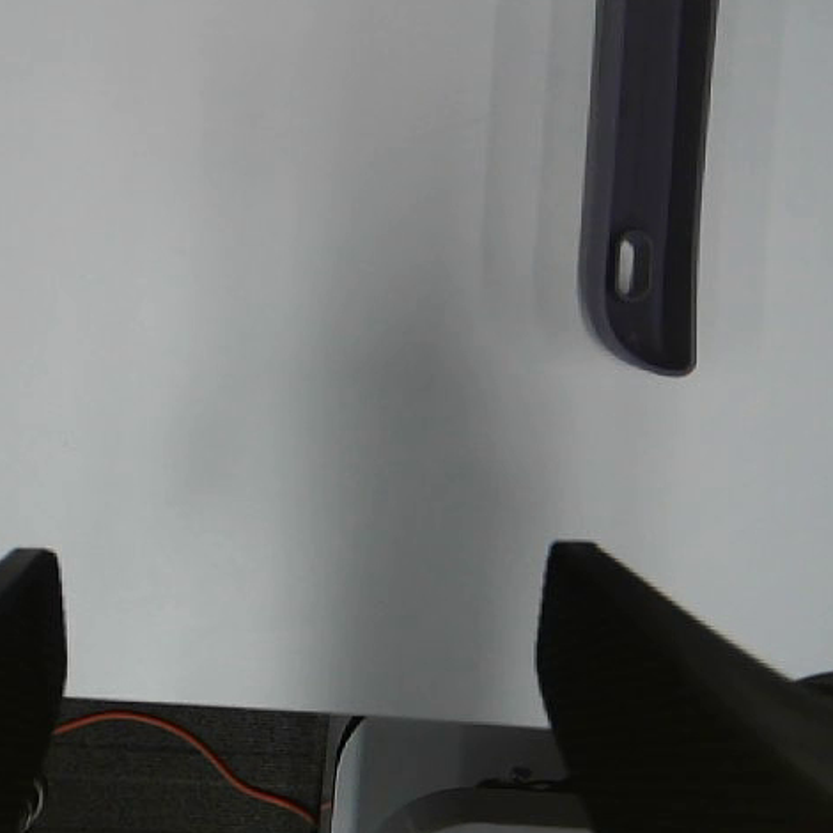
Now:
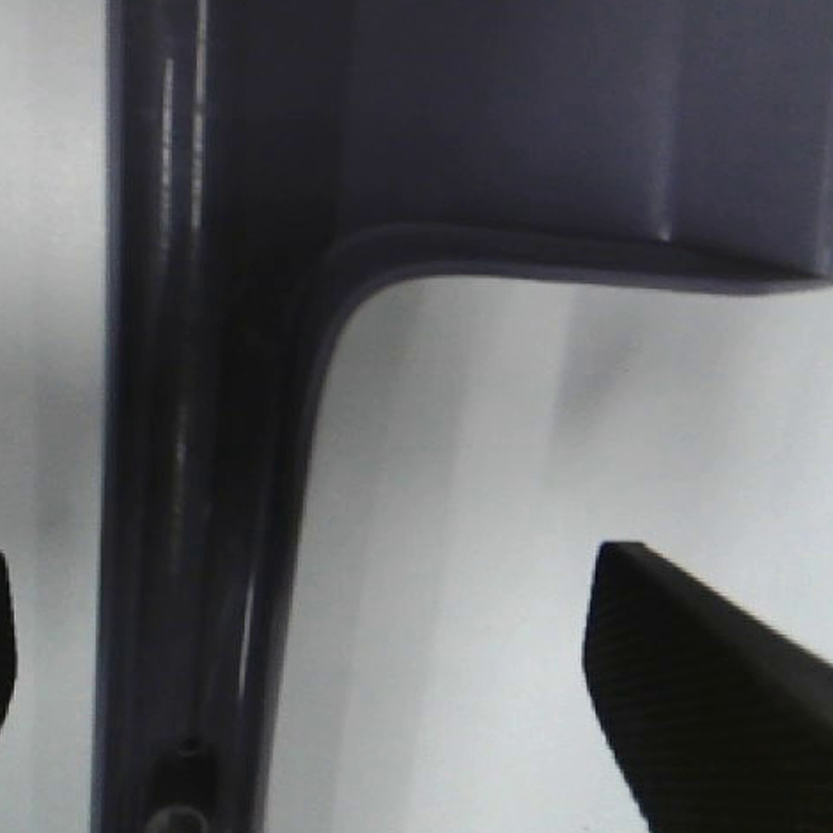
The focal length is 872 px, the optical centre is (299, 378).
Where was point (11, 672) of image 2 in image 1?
on the gripper
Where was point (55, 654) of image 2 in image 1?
[555, 169]
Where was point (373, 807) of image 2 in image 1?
[749, 301]
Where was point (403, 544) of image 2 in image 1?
[757, 99]
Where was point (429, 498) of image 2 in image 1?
[770, 68]
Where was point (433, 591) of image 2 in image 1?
[777, 131]
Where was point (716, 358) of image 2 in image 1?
out of view
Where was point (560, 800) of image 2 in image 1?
out of view
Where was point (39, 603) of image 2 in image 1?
[548, 134]
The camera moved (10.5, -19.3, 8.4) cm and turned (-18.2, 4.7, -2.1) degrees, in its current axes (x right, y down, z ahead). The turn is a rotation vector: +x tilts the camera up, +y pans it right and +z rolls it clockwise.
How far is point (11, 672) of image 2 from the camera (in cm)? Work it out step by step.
In image 1: it moves with the camera, so can't triangulate
Depth by eye ~ 11.8 cm
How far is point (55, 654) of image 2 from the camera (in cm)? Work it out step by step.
In image 1: (555, 169)
Lens distortion: small
Without the rotation = (555, 169) rotated by (18.2, -4.7, 2.1) degrees = (522, -141)
Disparity in y = -141 - 654 = -795 px
Pixels from centre = -141 - 378 = -519 px
Depth = (focal length * move down - pixels from centre * move ahead) / disparity = (872 * (-19.3) - (-519) * 8.4) / (-795) = (-16829.6 - (-4359.6)) / (-795) = -12470 / (-795) = 15.7 cm
